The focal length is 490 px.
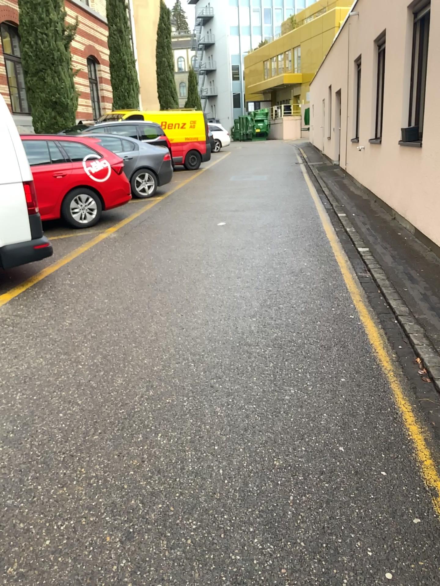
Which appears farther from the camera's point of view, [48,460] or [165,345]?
[165,345]

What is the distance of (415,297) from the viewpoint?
4055 millimetres

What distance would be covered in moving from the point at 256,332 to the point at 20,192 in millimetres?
2692

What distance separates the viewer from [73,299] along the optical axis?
447cm

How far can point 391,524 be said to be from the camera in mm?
1944

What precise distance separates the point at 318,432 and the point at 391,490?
0.48 meters

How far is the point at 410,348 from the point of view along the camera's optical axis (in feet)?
11.1

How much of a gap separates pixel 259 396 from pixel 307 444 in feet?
1.66

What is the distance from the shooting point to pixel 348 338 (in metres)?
3.60

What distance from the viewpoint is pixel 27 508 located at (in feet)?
6.82

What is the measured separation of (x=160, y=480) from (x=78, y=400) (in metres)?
0.90

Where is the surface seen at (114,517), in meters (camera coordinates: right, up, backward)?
(-0.43, -0.95, -2.00)

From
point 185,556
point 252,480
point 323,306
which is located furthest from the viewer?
point 323,306

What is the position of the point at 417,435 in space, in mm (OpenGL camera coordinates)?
(1007, -755, -2480)

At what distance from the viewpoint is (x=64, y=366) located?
329 cm

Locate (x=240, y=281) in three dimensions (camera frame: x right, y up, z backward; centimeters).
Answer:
(21, 5, -478)

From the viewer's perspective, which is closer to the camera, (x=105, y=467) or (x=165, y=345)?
(x=105, y=467)

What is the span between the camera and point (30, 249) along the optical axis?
4.82 metres

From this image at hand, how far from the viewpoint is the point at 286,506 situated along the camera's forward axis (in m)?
2.04

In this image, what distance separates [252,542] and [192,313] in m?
2.37

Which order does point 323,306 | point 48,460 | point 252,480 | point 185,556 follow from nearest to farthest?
point 185,556 < point 252,480 < point 48,460 < point 323,306

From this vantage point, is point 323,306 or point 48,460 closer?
point 48,460

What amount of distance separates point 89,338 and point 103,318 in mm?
383
